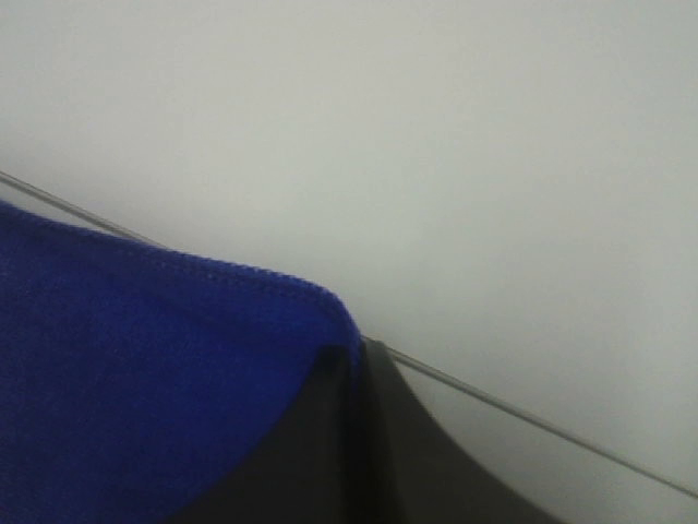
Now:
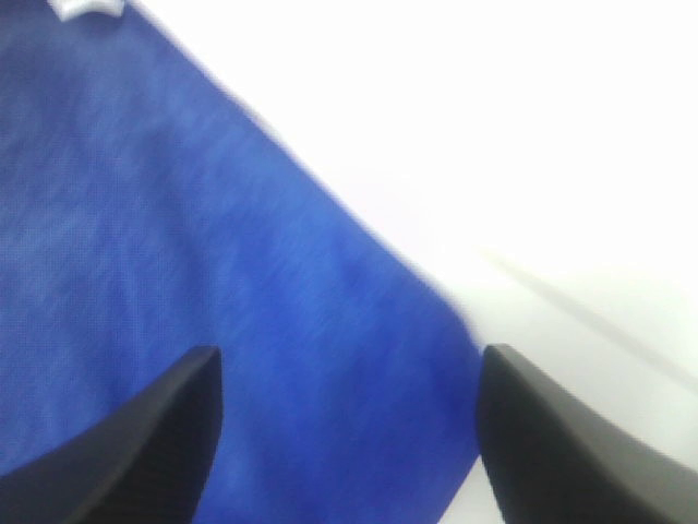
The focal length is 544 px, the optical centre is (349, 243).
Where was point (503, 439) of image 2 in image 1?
on the gripper
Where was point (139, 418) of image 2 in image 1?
on the gripper
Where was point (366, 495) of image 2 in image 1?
out of view
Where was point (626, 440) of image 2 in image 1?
on the gripper
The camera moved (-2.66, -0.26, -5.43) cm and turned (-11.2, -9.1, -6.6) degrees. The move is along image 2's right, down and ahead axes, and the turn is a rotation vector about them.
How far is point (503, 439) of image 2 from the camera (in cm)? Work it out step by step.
Same point in image 1: it moves with the camera, so can't triangulate
Depth ~ 10.5 cm
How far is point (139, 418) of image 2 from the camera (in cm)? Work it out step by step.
Same point in image 1: it moves with the camera, so can't triangulate
Depth ~ 8.5 cm
